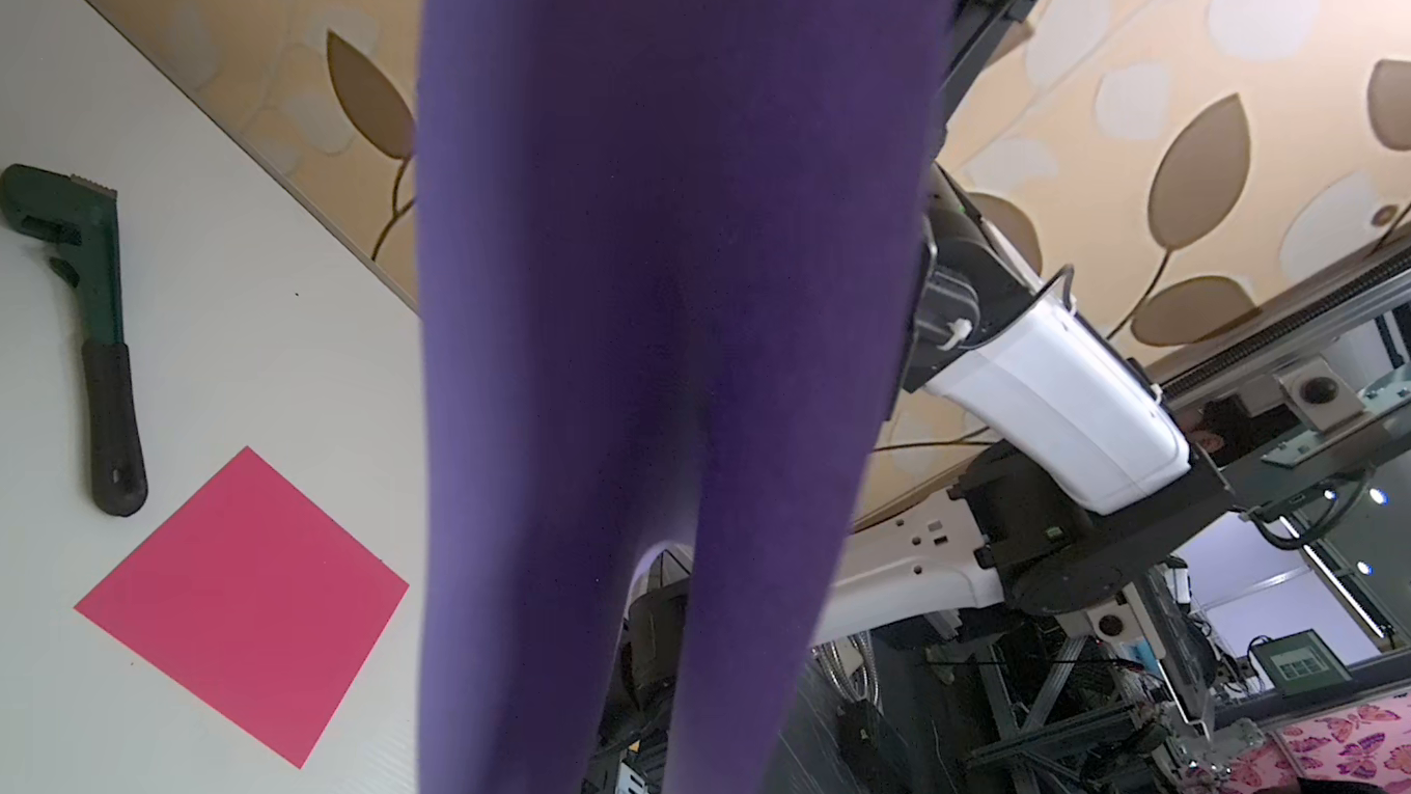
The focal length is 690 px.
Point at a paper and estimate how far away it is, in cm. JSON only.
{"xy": [252, 600], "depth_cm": 43.0}
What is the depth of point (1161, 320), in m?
0.646
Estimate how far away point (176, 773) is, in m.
0.360
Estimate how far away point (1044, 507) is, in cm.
40.9
